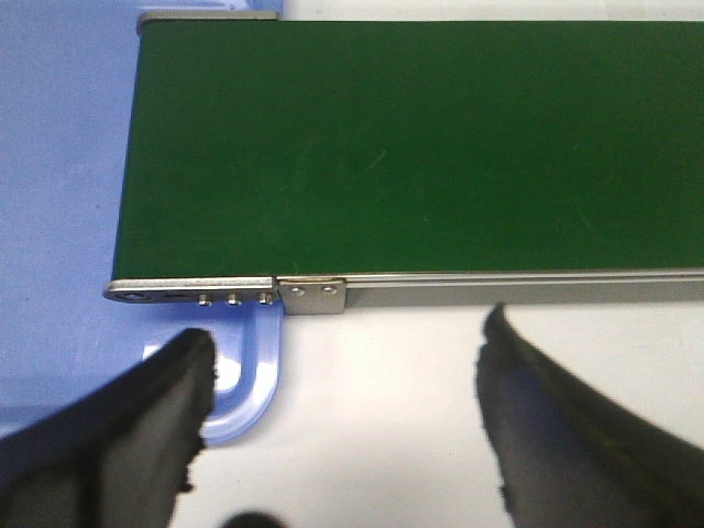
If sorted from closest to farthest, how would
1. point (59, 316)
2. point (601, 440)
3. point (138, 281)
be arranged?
point (601, 440) → point (138, 281) → point (59, 316)

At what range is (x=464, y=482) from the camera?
295mm

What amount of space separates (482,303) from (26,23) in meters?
0.360

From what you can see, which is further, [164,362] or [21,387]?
[21,387]

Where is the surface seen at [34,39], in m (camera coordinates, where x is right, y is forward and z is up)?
(-0.218, 0.373, 0.138)

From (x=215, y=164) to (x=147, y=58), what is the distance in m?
0.074

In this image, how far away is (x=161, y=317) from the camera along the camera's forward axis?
314mm

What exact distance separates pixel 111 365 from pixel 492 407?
0.259 metres

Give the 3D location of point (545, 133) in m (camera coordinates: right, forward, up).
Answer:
(0.102, 0.287, 0.056)

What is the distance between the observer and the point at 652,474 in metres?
0.064

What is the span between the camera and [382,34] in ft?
1.004

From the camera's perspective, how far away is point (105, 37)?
0.375m

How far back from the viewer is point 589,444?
7.5 cm

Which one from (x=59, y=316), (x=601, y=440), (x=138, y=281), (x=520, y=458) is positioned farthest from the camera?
(x=59, y=316)

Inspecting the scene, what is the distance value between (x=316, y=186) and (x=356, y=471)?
156 millimetres

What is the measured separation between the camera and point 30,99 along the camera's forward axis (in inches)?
14.07

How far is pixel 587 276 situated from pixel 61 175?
0.312 metres

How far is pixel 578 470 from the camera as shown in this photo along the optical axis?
78 millimetres

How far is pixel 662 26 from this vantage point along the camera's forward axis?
1.026 feet

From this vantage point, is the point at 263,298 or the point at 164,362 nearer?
the point at 164,362

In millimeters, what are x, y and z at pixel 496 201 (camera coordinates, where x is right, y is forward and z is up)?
(73, 274, 19)

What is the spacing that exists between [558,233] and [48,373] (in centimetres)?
28.4

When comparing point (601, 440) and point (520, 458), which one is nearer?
point (601, 440)
